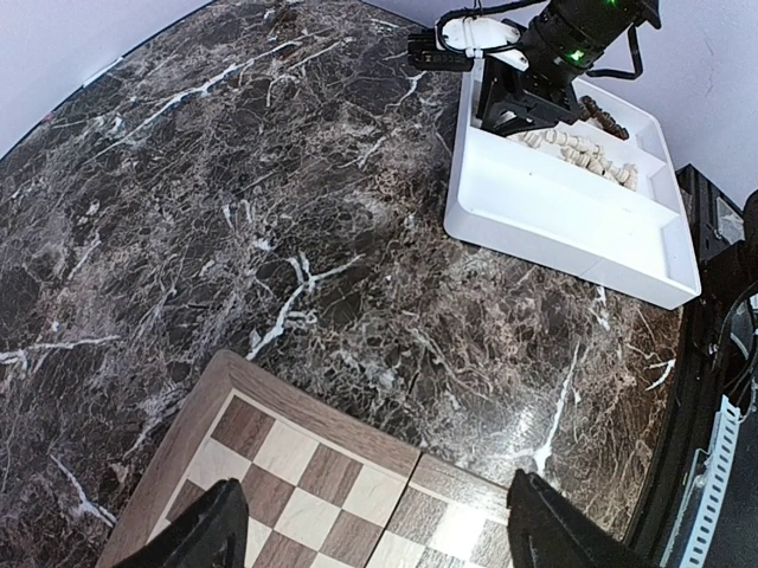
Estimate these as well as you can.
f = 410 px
What's the remaining forward stroke to the white tray at pixel (519, 201) (cm)?
Answer:
Approximately 29.4 cm
Tell me the up/down offset of the white tray at pixel (519, 201) relative to the end effector's line of sight in the wrist image. [cm]
Answer:
Up 1.4 cm
Sideways adjustment for the white tray at pixel (519, 201) (cm)?
Answer:
Right 13.6 cm
